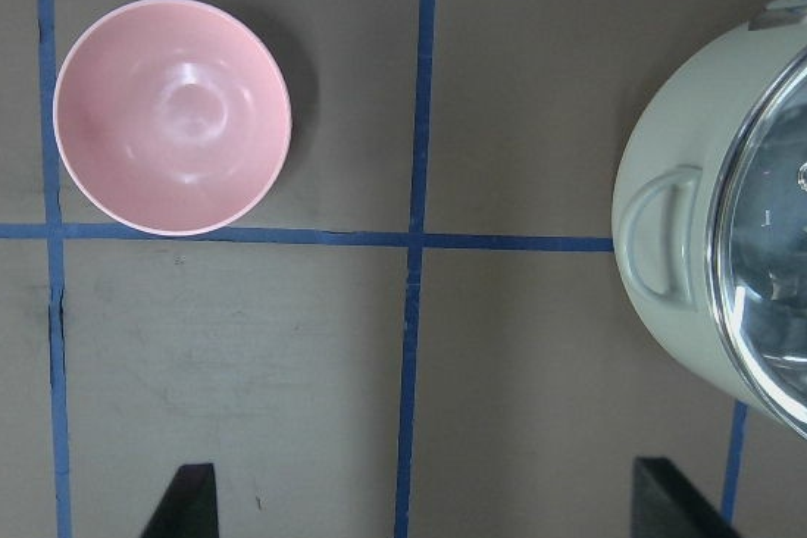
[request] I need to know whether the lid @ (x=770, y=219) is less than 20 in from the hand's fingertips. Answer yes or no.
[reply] Yes.
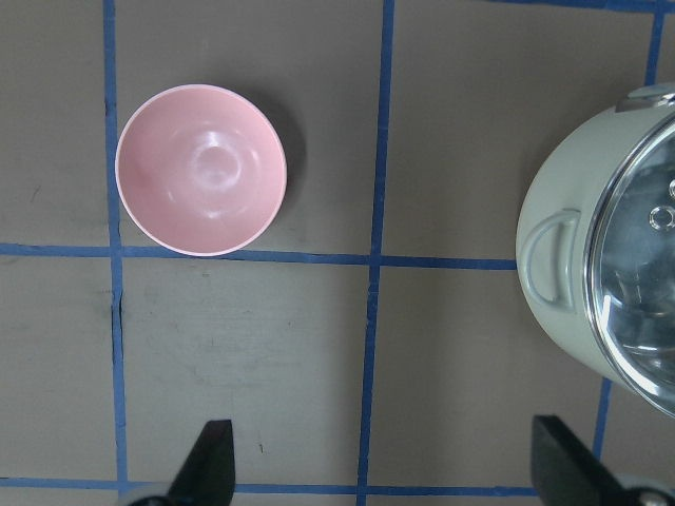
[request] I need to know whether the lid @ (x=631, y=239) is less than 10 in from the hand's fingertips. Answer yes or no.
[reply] No.
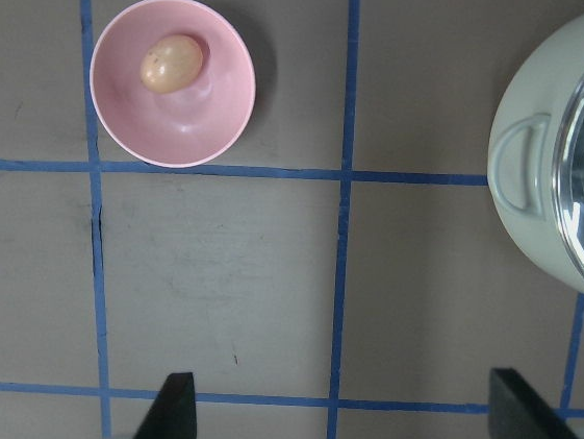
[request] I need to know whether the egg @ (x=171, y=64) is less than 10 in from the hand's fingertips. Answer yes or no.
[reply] No.
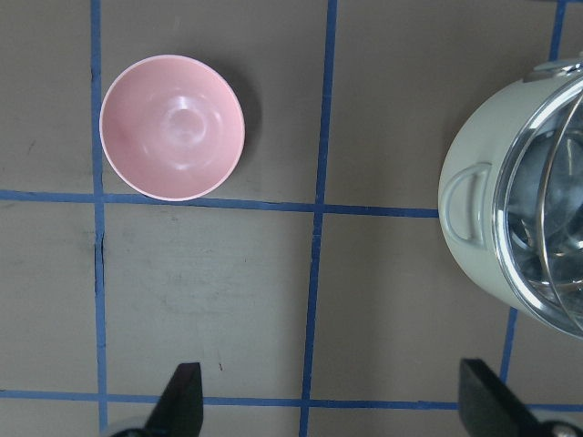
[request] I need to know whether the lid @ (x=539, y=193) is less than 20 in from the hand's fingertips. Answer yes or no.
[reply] Yes.
